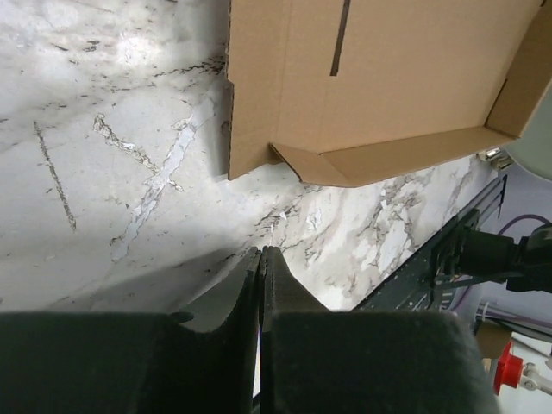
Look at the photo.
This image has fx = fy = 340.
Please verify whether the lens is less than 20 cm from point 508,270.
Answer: no
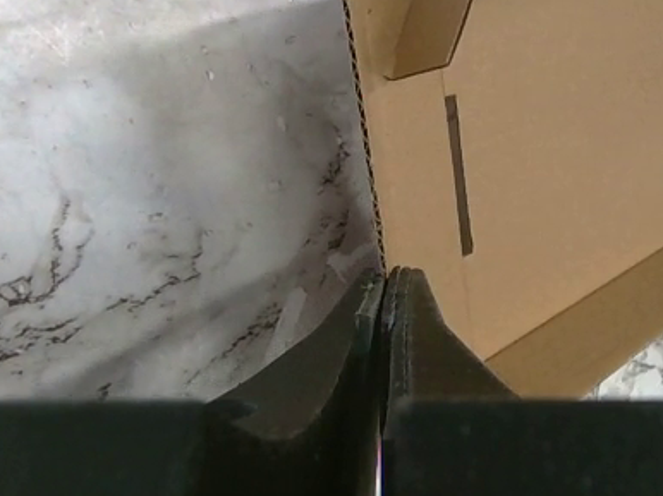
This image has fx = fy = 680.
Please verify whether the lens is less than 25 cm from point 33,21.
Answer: yes
